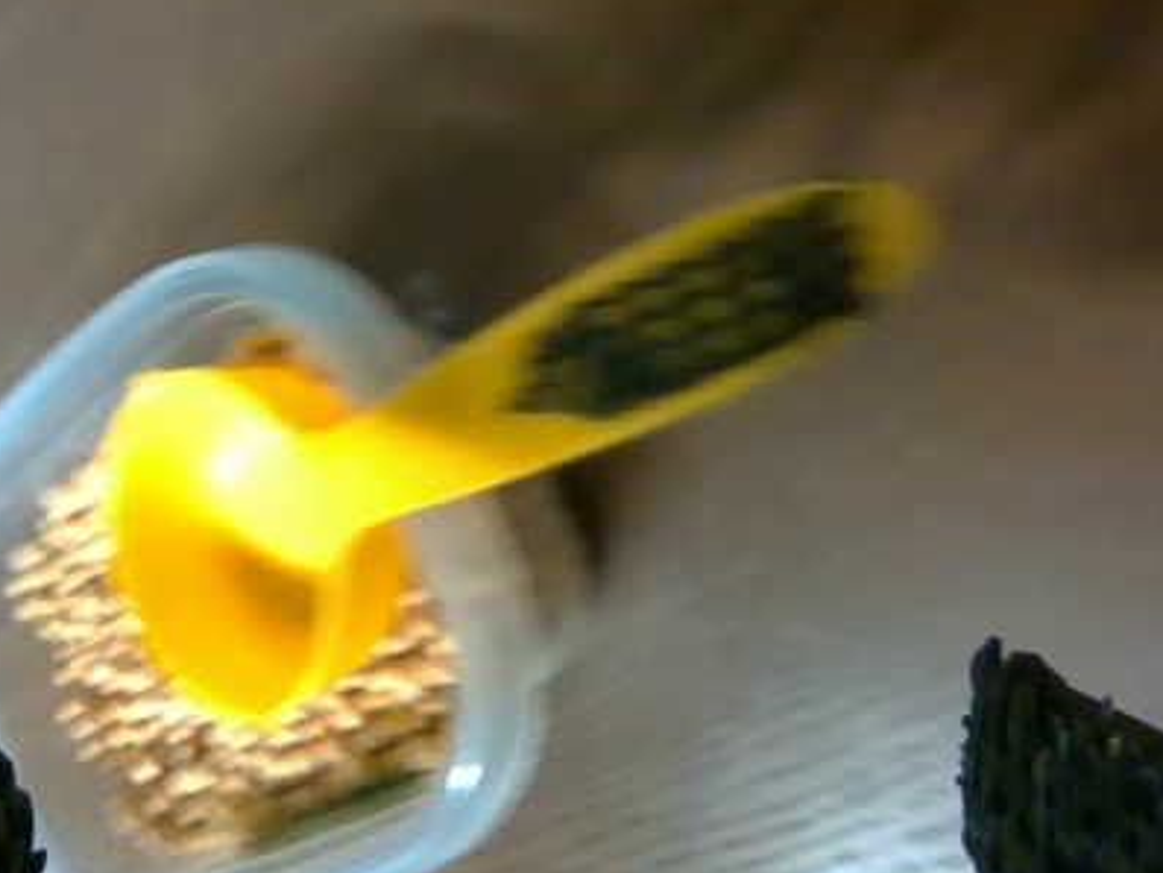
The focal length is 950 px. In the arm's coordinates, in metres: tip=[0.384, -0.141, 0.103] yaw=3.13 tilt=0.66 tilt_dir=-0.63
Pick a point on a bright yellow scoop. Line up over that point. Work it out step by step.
Bright yellow scoop: pixel (265, 487)
Going straight down, the gripper lands at: (767, 582)
Error right in the image ~ -0.071 m
Error up in the image ~ 0.021 m
Image right, in the arm's axes = (cos(yaw), sin(yaw)) = (cos(3.13), sin(3.13)) = (-1.000, 0.012)
Image up, in the arm's axes = (-sin(yaw), cos(yaw)) = (-0.012, -1.000)
Move = error right * image right + error up * image up = -0.071 * (-1.000, 0.012) + 0.021 * (-0.012, -1.000) = (0.071, -0.022) m
Target = tip + move = (0.384, -0.141) + (0.071, -0.022) = (0.455, -0.163) m
Length of the move = sqrt(0.071**2 + (-0.022)**2) = 0.074 m
Lined up already (within 0.02 m)? 0.074 >= 0.02, so no
